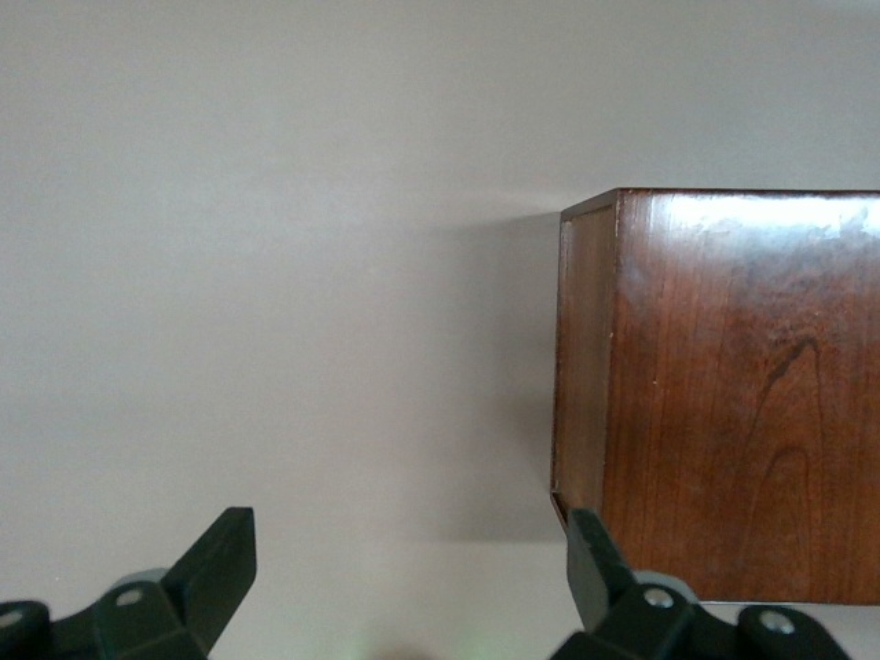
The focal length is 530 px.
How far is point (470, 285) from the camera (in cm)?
62.5
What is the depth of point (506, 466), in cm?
65.5
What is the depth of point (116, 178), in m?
0.613
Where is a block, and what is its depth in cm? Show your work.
Location: (717, 406)
Edges: (714, 598), (720, 190)
Size in the image = √((720 − 714)² + (598 − 190)²) = 408 px
Physical size ≈ 33.6 cm
Distance = focal length × physical size / size in the image = 530 × 33.6 / 408 = 43.6 cm
